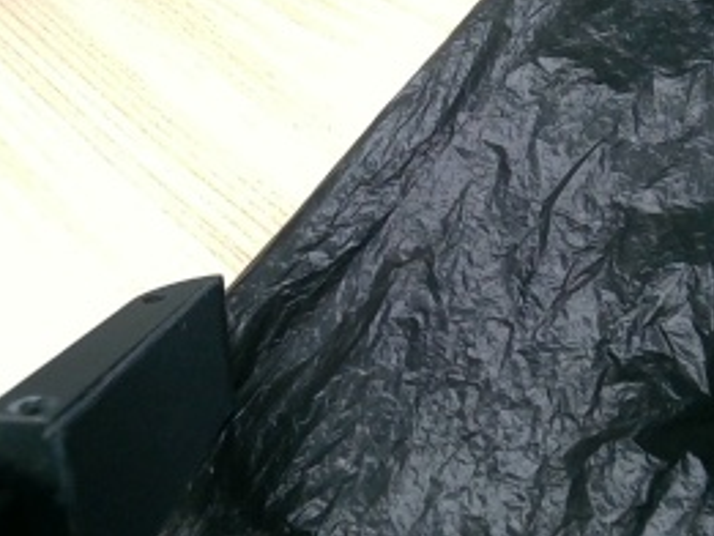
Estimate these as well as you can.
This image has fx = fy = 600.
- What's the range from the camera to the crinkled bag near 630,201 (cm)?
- Roughly 10.7 centimeters from the viewpoint.
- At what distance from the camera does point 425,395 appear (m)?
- Close to 0.097 meters.
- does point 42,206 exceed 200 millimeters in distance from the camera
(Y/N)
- N
